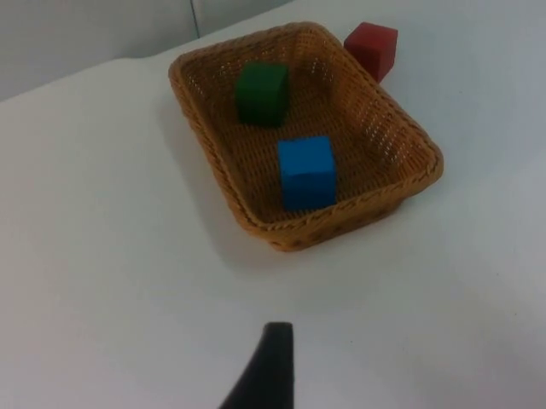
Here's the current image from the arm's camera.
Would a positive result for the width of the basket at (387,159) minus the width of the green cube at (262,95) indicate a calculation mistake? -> no
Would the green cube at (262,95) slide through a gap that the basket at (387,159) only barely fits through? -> yes
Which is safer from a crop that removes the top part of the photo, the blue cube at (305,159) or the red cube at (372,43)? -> the blue cube
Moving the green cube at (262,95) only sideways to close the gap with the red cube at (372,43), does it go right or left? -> right
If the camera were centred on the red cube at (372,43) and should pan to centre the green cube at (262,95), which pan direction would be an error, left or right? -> right
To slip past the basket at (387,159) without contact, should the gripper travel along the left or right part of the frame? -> left
